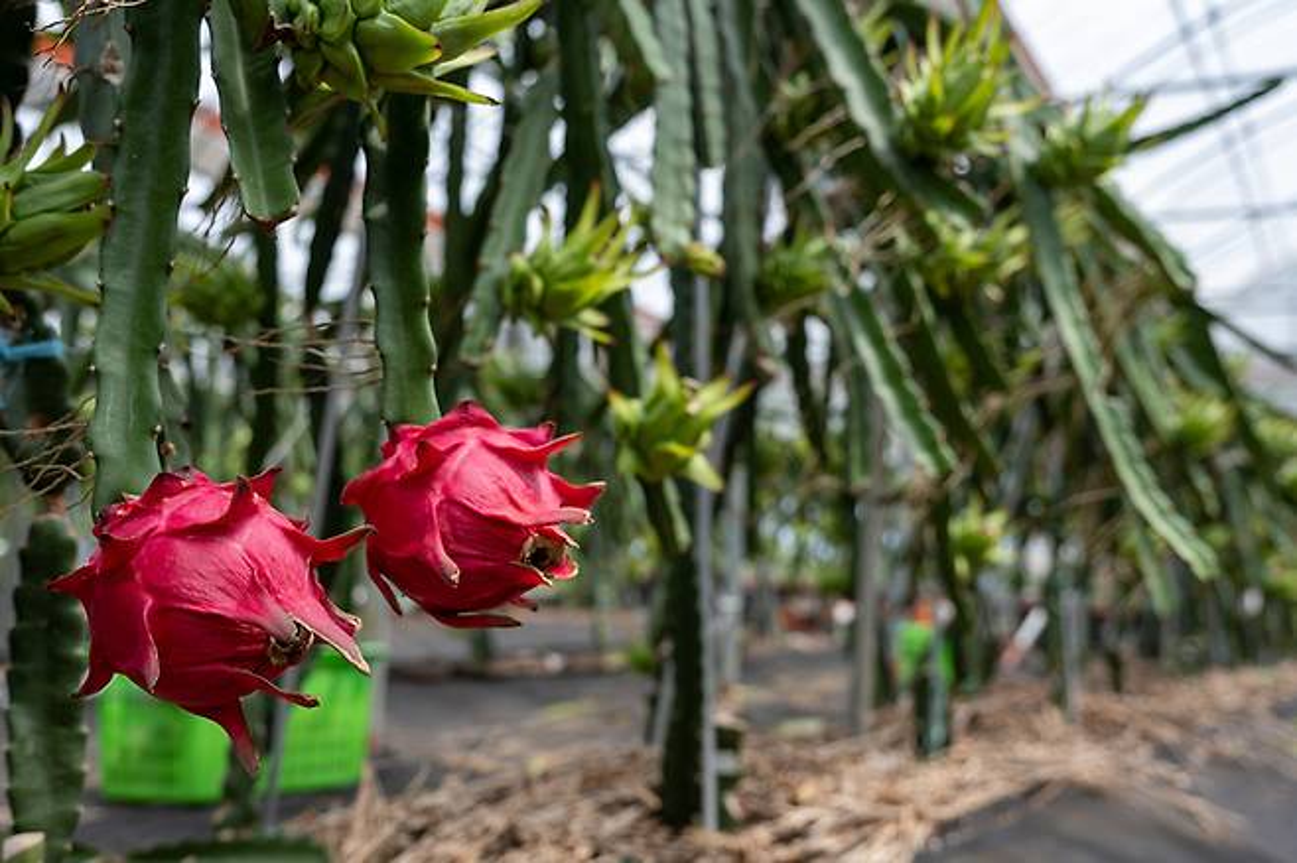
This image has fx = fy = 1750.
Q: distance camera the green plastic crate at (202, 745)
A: 3.19 meters
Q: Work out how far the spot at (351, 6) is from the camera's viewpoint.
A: 1.40 meters
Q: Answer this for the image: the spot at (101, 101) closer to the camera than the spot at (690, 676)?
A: yes
